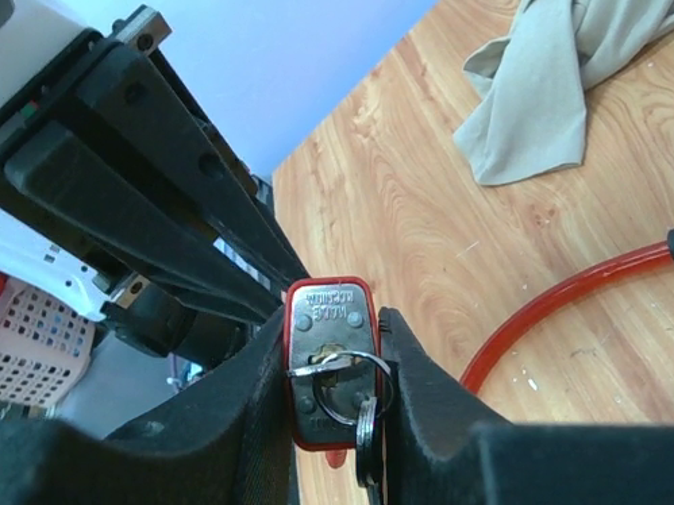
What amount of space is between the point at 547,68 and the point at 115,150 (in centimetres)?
34.7

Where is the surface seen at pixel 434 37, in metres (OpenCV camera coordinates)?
(0.114, -0.252, 0.669)

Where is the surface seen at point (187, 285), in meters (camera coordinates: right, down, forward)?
(-0.055, 0.012, 0.218)

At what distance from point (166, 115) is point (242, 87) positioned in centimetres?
63.5

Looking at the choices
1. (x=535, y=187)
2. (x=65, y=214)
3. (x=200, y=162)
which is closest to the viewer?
(x=65, y=214)

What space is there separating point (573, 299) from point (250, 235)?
236 millimetres

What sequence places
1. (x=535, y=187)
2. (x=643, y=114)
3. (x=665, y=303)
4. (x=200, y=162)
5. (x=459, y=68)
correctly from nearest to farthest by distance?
(x=200, y=162) → (x=665, y=303) → (x=643, y=114) → (x=535, y=187) → (x=459, y=68)

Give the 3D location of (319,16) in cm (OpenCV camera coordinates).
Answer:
(-2.2, -30.0, 73.5)

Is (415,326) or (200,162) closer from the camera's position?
(200,162)

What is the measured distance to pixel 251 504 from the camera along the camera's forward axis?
0.086m

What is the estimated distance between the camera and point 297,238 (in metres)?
0.679

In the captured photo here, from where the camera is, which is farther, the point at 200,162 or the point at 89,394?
the point at 89,394

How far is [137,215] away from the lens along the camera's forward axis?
0.188 metres

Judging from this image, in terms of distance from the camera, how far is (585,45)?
16.40 inches

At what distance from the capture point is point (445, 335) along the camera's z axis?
42.4 cm

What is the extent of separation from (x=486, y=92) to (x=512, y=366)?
0.266 m

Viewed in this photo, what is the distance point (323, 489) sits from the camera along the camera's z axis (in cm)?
44.0

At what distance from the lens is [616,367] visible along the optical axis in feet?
1.028

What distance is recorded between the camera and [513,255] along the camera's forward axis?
41.1 cm

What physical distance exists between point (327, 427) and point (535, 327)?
0.284 meters

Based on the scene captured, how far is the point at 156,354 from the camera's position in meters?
0.581

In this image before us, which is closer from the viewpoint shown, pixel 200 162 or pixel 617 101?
pixel 200 162

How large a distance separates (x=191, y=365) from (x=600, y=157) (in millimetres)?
486
